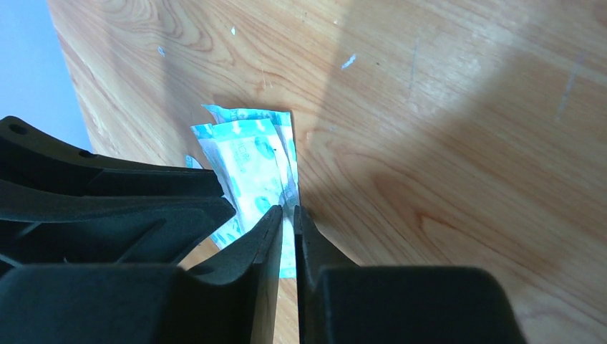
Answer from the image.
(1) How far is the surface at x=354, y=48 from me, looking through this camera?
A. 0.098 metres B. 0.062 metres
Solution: A.
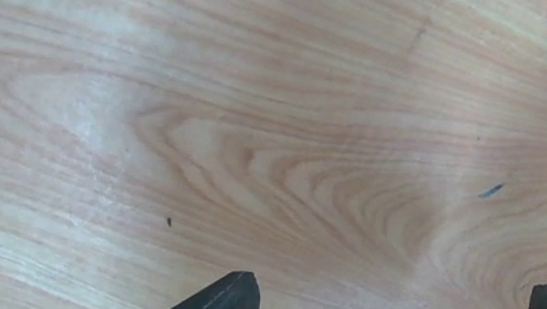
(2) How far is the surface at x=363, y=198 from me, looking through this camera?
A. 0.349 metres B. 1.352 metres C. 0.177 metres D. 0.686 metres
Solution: C.
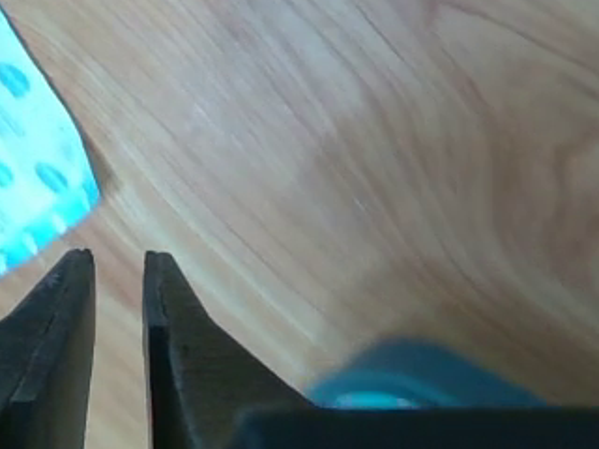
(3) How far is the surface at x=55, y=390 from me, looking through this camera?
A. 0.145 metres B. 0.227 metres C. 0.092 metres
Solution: C.
